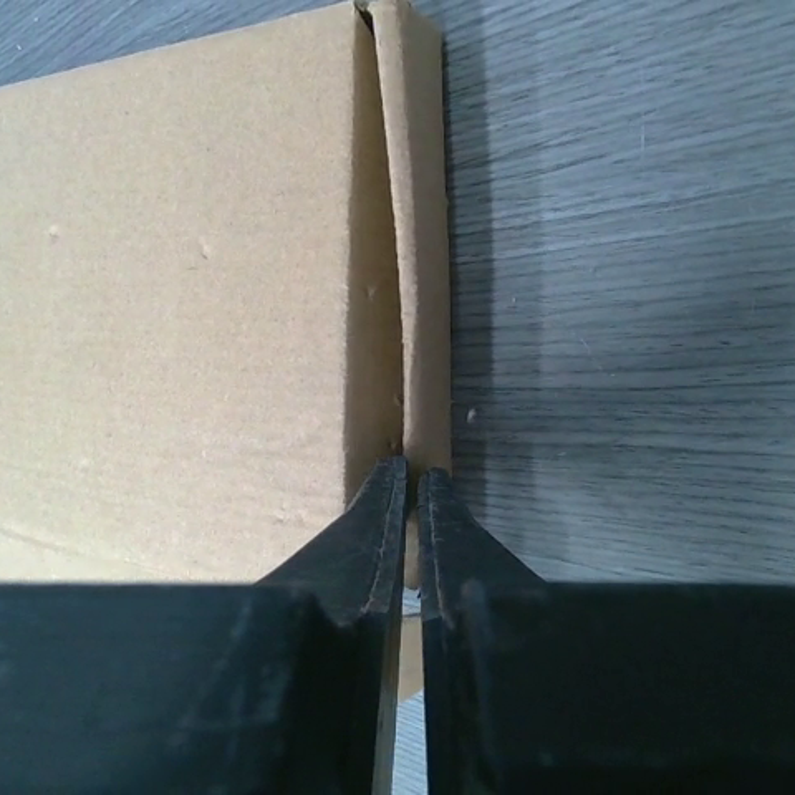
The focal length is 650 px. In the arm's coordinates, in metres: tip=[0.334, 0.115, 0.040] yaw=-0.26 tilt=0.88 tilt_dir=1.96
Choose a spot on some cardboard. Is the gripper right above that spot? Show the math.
Cardboard: pixel (169, 257)
Going straight down, the gripper lands at: (477, 447)
Offset right in the picture ≈ -0.058 m
Offset up in the picture ≈ 0.049 m
Picture right, in the arm's axes = (cos(yaw), sin(yaw)) = (cos(-0.26), sin(-0.26)) = (0.966, -0.257)
Picture up, in the arm's axes = (-sin(yaw), cos(yaw)) = (0.257, 0.966)
Move = offset right × picture right + offset up × picture up = -0.058 × (0.966, -0.257) + 0.049 × (0.257, 0.966) = (-0.043, 0.062) m
New position = tip + move = (0.334, 0.115) + (-0.043, 0.062) = (0.291, 0.177) m
Distance to move = √((-0.043)² + 0.062²) = 0.075 m
Lined up (within 0.02 m)? 0.075 ≥ 0.02, so no
